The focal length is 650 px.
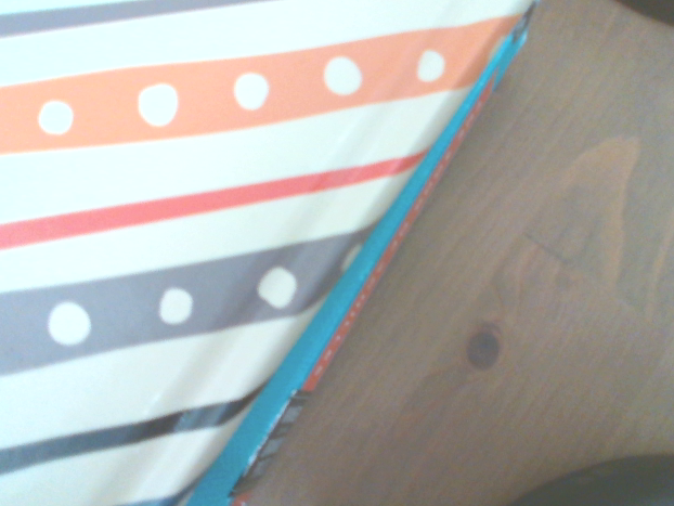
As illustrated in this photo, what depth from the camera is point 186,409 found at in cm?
9.0

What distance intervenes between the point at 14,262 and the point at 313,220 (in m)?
0.040

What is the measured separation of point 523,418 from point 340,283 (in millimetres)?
67

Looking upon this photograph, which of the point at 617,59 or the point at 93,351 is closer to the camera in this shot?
the point at 93,351

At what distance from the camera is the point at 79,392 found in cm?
8.7

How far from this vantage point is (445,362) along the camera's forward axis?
0.540 ft

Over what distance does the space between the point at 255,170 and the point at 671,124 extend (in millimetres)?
132

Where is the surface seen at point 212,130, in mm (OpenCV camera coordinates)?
(-17, -17, 92)

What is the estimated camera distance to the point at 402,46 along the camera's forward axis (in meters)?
0.097

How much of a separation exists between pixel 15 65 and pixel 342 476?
0.375ft

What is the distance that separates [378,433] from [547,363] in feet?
0.152

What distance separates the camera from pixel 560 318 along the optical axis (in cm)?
16.8

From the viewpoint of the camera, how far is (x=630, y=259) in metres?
0.170

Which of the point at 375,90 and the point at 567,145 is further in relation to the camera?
the point at 567,145

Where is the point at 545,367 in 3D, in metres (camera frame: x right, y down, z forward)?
(0.052, 0.029, 0.166)

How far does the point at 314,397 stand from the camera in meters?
0.161

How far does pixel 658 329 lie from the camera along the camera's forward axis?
169 millimetres

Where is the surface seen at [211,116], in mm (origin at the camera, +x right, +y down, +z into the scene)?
(-17, -19, 92)

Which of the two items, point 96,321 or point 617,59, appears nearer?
point 96,321

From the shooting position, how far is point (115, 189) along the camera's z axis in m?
0.090

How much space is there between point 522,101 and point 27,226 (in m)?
0.130
